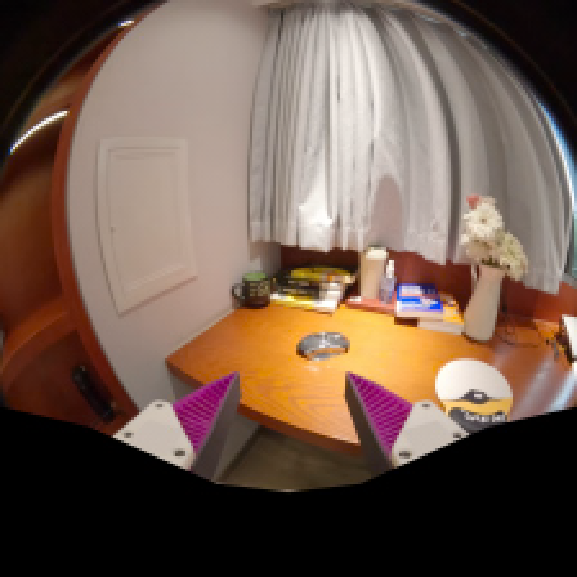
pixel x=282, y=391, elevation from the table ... 0.0 centimetres.
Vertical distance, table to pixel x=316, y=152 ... 47.9 centimetres.
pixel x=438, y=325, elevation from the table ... 1.6 centimetres.
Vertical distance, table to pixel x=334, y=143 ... 49.9 centimetres.
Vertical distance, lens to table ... 33.4 centimetres.
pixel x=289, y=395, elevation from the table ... 0.0 centimetres.
